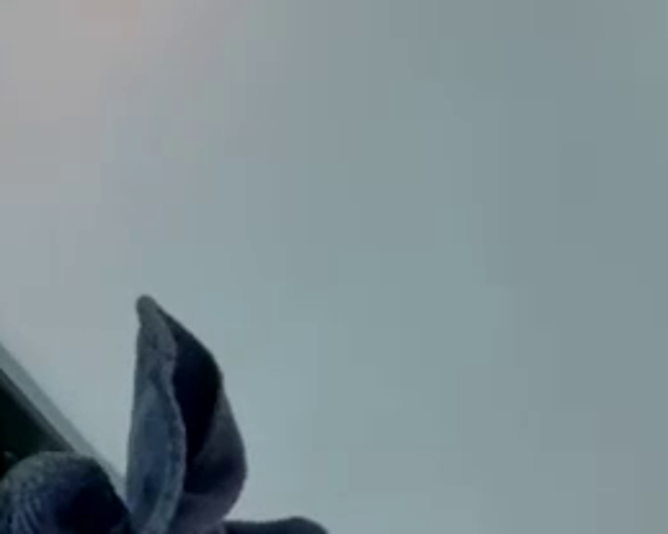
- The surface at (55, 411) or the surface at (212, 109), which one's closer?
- The surface at (212, 109).
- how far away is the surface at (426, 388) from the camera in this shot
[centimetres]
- 12.8 cm.
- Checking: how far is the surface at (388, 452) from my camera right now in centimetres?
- 13.4 cm.
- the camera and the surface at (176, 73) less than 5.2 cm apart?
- No.
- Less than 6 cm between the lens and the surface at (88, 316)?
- No.
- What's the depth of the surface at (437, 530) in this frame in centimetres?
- 13.5 cm.
